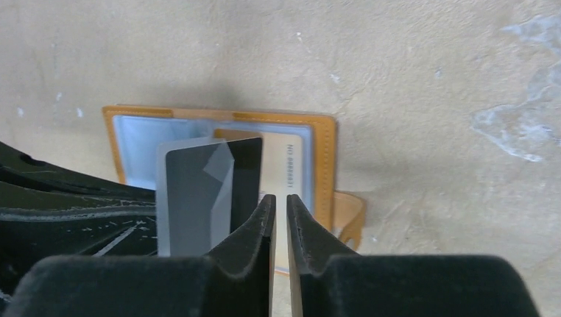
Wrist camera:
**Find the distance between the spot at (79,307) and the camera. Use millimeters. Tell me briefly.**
The estimated depth of the spot at (79,307) from the camera is 31 millimeters.

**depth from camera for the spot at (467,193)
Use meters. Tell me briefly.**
The spot at (467,193) lies at roughly 0.150 meters from the camera.

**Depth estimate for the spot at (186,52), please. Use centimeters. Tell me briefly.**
Looking through the camera, the spot at (186,52) is about 18.6 centimeters away.

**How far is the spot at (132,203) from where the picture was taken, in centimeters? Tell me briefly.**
Measured from the camera, the spot at (132,203) is 14.3 centimeters away.

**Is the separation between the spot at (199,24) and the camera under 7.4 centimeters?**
No.

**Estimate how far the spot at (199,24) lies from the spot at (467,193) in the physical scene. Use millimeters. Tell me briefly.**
Going straight from the spot at (467,193) to the spot at (199,24) covers 163 millimeters.

